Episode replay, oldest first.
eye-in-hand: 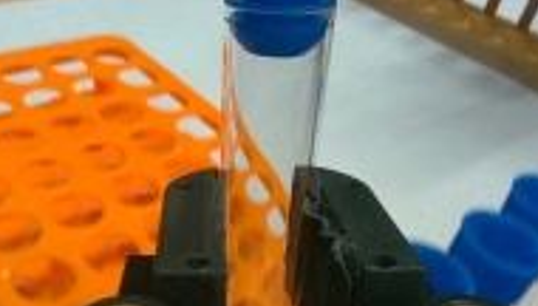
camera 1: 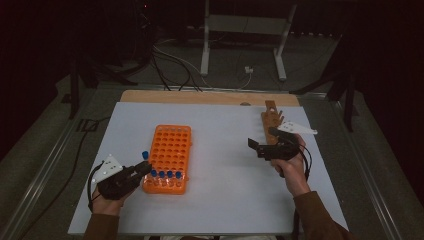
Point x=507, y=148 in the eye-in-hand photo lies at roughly 39 centimetres from the camera.
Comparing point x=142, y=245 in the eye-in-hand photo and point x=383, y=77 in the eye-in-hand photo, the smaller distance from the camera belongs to point x=142, y=245 in the eye-in-hand photo.
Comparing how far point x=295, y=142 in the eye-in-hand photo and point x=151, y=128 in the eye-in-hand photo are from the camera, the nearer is point x=295, y=142 in the eye-in-hand photo.
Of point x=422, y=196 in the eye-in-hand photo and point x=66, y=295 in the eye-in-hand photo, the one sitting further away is point x=422, y=196 in the eye-in-hand photo.
